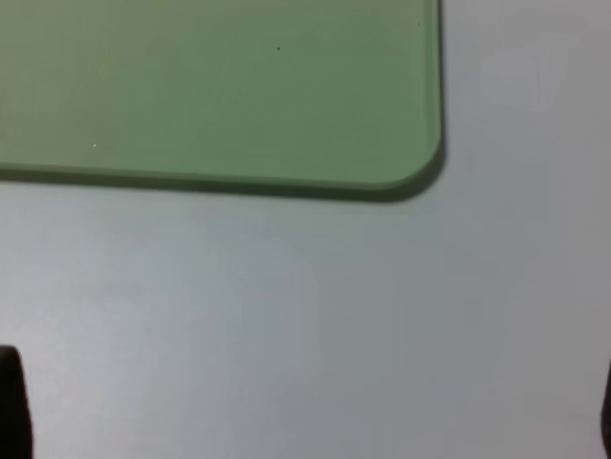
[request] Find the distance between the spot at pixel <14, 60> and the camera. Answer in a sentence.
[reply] From the viewpoint of this photo, the spot at pixel <14, 60> is 40.5 cm away.
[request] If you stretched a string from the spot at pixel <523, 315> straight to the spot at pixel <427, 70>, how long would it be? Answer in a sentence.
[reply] The spot at pixel <523, 315> and the spot at pixel <427, 70> are 13.5 cm apart.
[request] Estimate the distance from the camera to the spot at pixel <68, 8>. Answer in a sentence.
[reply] Seen from the camera, the spot at pixel <68, 8> lies at a depth of 41.9 cm.
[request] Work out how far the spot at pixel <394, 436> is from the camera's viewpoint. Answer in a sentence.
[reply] The range from the camera to the spot at pixel <394, 436> is 32.9 cm.
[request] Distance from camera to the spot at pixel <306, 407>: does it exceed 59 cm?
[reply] no
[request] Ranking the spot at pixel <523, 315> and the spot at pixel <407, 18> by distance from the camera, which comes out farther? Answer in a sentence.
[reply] Between the spot at pixel <523, 315> and the spot at pixel <407, 18>, the more distant from the lens is the spot at pixel <407, 18>.
